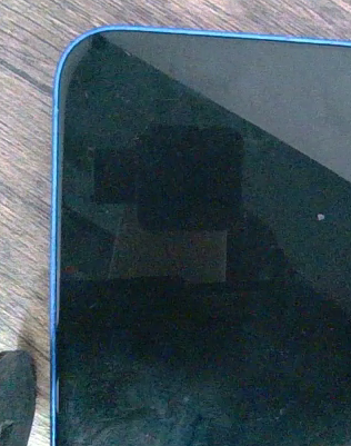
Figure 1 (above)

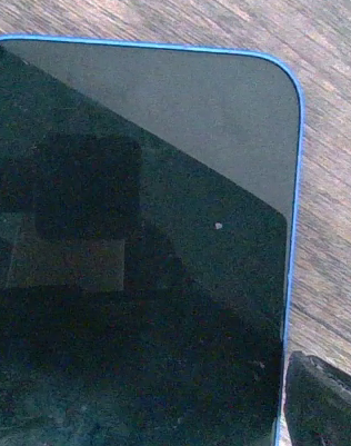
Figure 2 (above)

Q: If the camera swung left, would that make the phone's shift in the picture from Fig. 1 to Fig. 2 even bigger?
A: no
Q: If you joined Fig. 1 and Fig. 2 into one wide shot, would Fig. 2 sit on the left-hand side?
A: no
